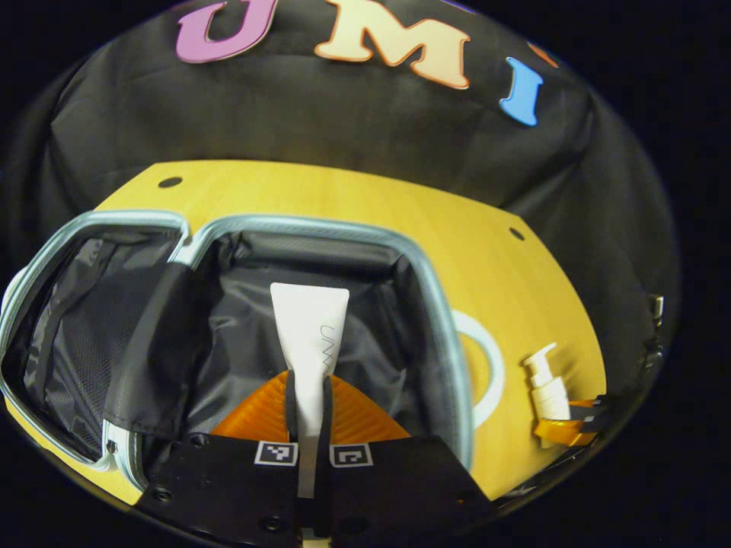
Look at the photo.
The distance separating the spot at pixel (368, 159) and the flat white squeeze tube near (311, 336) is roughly fifty-four centimetres.
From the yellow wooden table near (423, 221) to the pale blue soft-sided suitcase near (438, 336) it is thirty-two centimetres.
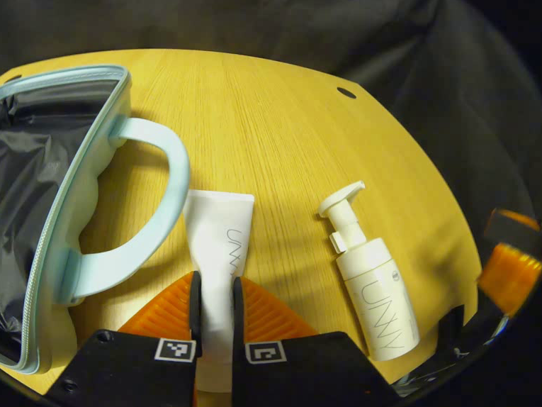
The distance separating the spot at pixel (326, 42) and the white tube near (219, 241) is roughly sixty-seven centimetres.
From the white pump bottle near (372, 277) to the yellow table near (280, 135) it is twenty-two centimetres.
